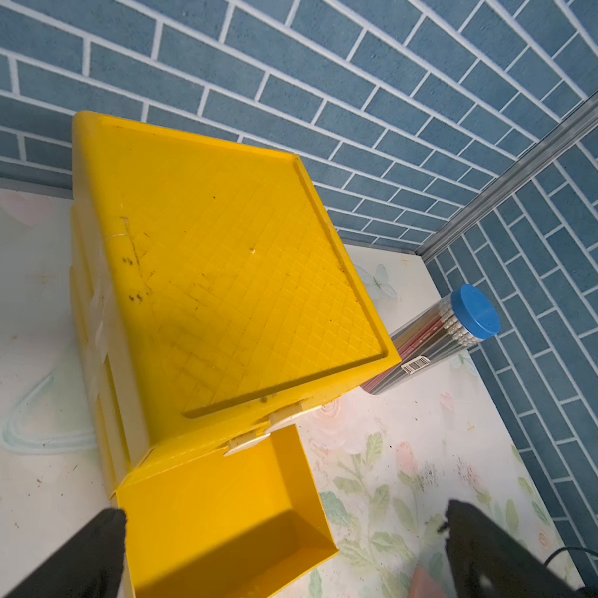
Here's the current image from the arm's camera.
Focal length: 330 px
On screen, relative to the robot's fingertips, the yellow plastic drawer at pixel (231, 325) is higher.
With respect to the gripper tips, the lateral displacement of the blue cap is 9 inches right.
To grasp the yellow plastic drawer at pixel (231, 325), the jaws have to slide left.
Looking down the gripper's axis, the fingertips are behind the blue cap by 12 inches.
